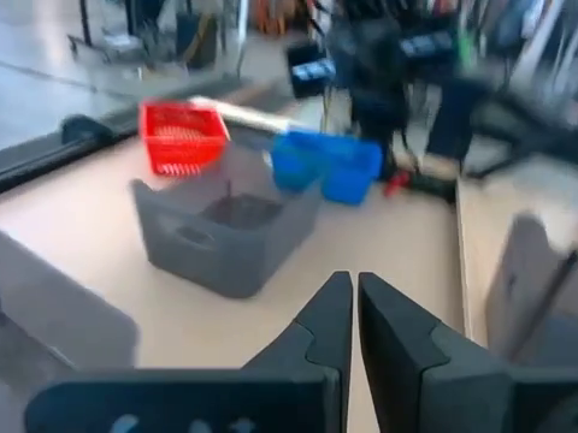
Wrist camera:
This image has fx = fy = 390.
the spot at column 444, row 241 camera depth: 0.498m
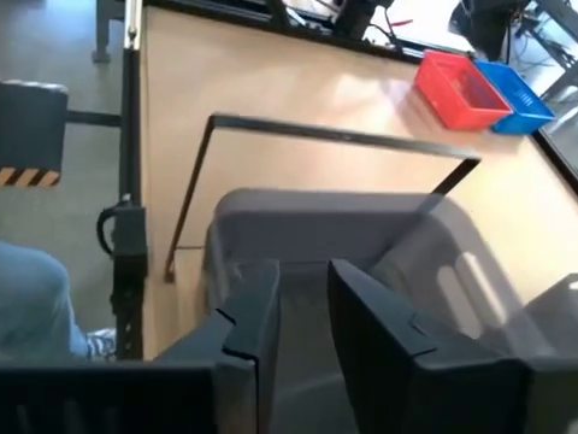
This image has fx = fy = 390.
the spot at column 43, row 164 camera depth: 1.299m
